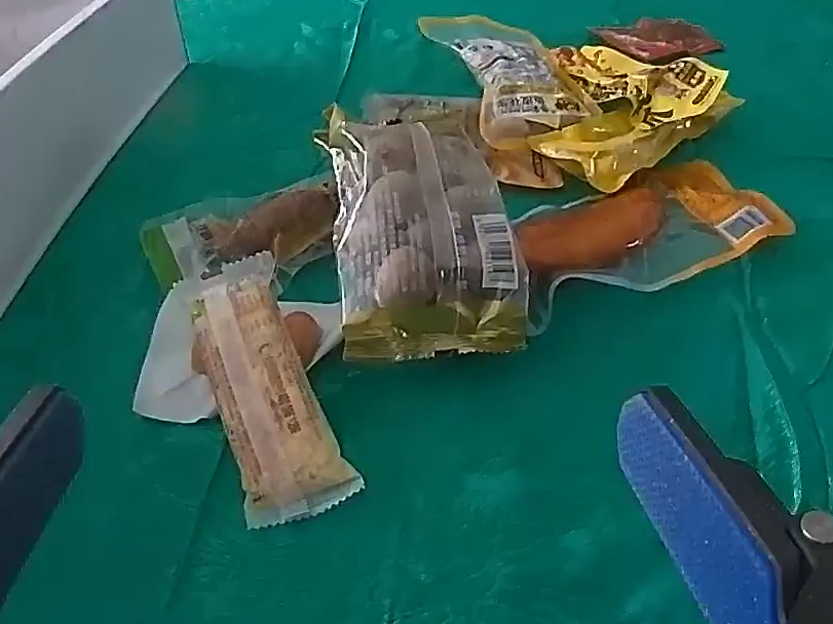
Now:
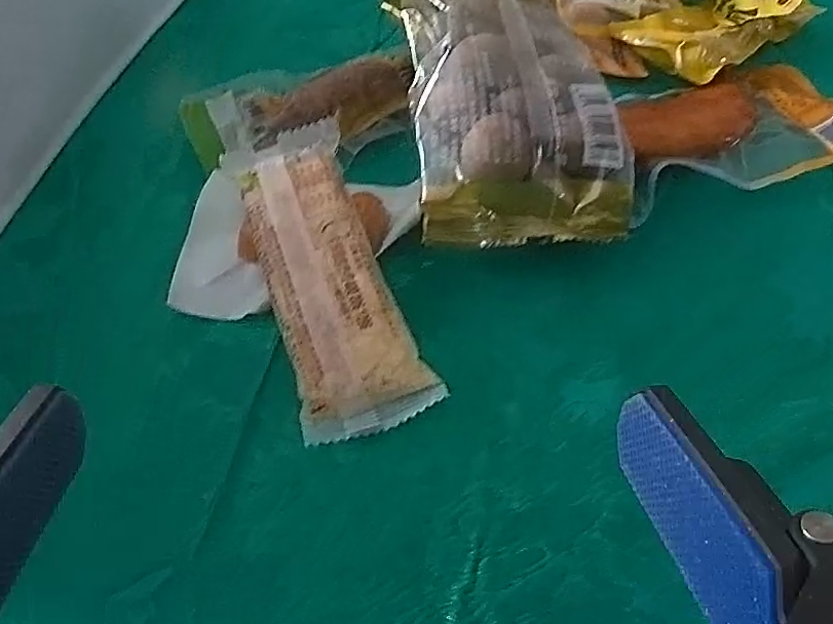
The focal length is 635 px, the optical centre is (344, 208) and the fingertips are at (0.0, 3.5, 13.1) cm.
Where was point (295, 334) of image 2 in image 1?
[238, 438]
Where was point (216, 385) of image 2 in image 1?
[175, 480]
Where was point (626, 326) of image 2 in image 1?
[525, 424]
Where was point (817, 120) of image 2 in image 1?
[723, 216]
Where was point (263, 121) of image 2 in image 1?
[213, 245]
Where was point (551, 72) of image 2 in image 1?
[455, 205]
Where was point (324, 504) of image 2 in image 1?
[264, 577]
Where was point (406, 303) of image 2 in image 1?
[331, 410]
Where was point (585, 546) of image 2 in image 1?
[482, 610]
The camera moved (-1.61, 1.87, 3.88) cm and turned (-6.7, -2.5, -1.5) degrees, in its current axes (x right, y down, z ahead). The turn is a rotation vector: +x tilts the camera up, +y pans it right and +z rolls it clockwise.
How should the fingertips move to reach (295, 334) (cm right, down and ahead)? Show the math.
Same point in image 1: (238, 438)
Lens distortion: too large to triangulate
Estimated depth ≈ 19.2 cm
Right of the camera = (x - centre x) × depth / focal length = (295 - 344) × 19.2 / 635 = -1.5 cm
Down from the camera = (y - centre y) × depth / focal length = (334 - 208) × 19.2 / 635 = 3.8 cm
Offset = (right, down, depth) - fingertips = (-1.5, 3.8, 19.2) - (0.0, 3.5, 13.1) = (-1.5, 0.3, 6.1) cm
Between the fingers? no
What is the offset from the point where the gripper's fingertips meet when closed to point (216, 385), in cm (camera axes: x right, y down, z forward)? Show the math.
Same point in image 1: (175, 480)
Lens distortion: too large to triangulate
Estimated depth ≈ 19.8 cm
Right of the camera ≈ -4.2 cm
Down from the camera ≈ 5.8 cm
Offset = (right, down, depth) - fingertips = (-4.2, 5.8, 19.8) - (0.0, 3.5, 13.1) = (-4.2, 2.3, 6.7) cm
Between the fingers? no
